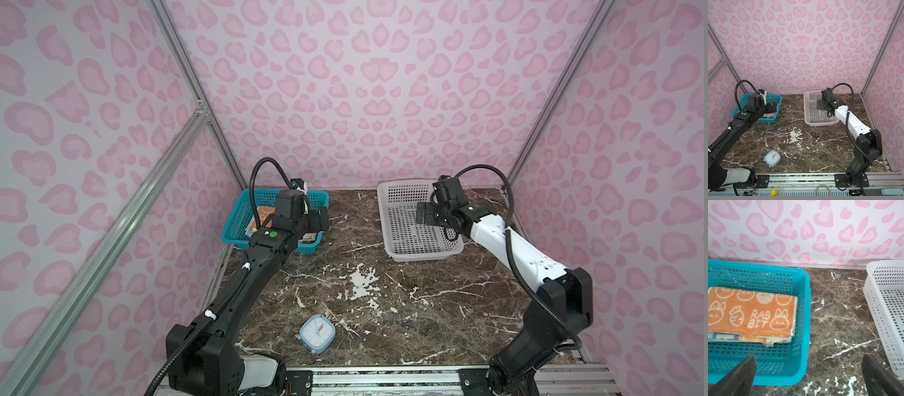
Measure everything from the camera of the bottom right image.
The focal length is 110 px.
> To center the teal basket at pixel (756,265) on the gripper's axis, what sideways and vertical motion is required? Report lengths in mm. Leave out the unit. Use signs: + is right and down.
(-142, -23)
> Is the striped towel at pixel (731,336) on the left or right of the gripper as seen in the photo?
left
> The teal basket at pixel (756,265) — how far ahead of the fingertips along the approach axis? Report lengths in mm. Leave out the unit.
263
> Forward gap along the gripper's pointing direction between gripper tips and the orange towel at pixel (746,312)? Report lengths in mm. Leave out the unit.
199
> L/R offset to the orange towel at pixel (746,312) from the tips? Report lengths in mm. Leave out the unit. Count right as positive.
-167
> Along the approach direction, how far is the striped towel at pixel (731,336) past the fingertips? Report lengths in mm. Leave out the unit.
154
